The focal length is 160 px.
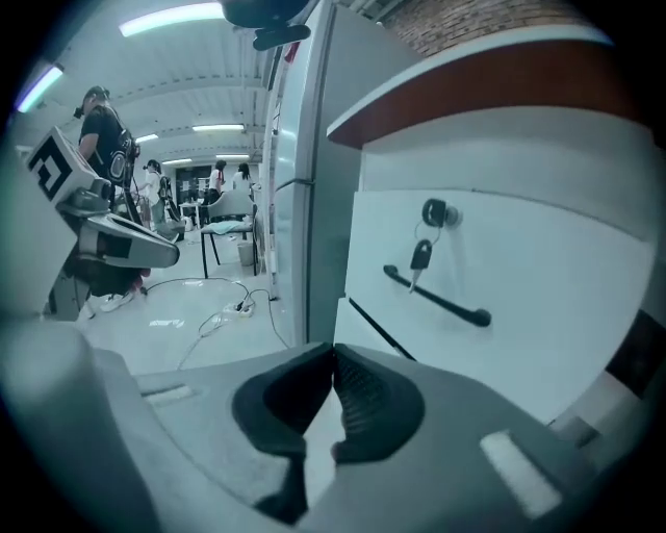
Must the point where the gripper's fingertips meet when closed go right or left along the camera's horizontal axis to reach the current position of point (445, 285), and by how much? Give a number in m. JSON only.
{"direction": "right", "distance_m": 0.106}

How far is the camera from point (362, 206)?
0.222 m

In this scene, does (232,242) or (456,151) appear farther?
(232,242)

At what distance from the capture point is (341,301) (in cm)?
30.5

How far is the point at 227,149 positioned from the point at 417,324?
207.03 inches

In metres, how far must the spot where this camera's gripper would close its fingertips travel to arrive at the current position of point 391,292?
0.110

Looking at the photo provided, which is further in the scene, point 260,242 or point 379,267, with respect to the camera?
point 260,242

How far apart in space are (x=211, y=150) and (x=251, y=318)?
4776 mm

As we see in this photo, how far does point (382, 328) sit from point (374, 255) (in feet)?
0.326

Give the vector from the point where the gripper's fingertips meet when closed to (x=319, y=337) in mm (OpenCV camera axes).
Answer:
(-45, 237, 510)

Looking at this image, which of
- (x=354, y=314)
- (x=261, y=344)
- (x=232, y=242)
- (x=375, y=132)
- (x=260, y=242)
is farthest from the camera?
(x=232, y=242)

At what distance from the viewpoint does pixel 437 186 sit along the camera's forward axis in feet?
0.405

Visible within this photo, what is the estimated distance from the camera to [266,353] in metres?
0.645

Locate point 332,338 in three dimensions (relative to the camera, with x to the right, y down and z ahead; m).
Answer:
(0.000, 0.314, 0.657)

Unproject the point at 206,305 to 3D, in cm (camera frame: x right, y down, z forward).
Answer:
(-84.3, 25.6, 87.8)

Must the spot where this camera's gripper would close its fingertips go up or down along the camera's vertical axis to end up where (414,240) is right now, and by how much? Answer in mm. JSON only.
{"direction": "up", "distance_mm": 80}

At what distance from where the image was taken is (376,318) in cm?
21.1

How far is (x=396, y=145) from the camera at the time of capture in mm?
155

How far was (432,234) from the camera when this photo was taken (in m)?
0.131

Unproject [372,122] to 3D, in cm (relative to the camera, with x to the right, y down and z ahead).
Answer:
(4.6, -17.0, 14.3)

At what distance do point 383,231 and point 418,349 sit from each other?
0.143 metres

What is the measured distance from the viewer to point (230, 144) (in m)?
3.098

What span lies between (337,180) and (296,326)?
49.6cm

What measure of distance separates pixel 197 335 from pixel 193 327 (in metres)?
0.086

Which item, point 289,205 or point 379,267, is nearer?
point 379,267

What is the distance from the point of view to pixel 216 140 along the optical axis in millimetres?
2833

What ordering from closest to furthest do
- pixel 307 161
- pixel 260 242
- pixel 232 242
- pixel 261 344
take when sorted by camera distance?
pixel 307 161 < pixel 261 344 < pixel 260 242 < pixel 232 242
